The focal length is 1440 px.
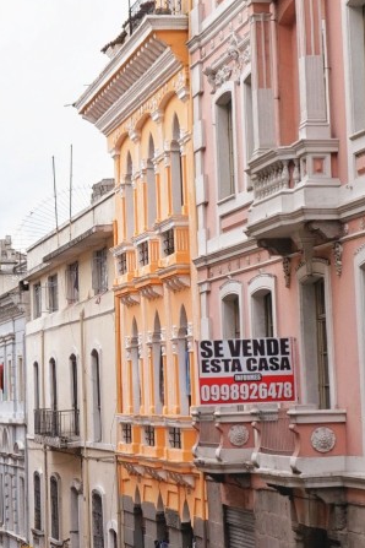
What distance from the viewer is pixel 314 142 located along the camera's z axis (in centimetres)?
1876

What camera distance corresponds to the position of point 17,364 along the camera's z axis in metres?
49.0

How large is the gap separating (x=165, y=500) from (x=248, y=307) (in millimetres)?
6954

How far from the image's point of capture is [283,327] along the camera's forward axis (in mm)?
21255

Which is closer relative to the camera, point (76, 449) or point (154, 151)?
point (154, 151)

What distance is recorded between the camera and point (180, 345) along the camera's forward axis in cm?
2757

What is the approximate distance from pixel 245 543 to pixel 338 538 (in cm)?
497

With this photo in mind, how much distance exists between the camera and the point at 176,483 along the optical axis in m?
27.6

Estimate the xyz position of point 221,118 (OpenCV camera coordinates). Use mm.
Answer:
(657, -2660, 24612)

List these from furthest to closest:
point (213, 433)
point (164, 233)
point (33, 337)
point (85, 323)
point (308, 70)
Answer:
point (33, 337), point (85, 323), point (164, 233), point (213, 433), point (308, 70)

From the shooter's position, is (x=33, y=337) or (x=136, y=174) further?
(x=33, y=337)

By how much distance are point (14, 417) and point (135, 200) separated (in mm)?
20560

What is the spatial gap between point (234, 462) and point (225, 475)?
66 centimetres

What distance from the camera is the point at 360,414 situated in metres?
18.4

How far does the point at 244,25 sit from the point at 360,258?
5883 mm

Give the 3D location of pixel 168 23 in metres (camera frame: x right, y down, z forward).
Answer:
(-0.25, -4.47, 25.69)

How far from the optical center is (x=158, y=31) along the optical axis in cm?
2571

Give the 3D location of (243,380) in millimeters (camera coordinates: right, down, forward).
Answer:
(840, 1481, 20047)

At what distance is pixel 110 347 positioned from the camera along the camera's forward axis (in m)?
34.0

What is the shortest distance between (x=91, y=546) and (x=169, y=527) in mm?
8412

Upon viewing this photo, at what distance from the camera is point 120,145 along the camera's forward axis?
32050 mm

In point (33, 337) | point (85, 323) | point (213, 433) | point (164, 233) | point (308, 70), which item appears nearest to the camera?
point (308, 70)

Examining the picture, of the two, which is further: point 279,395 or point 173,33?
point 173,33
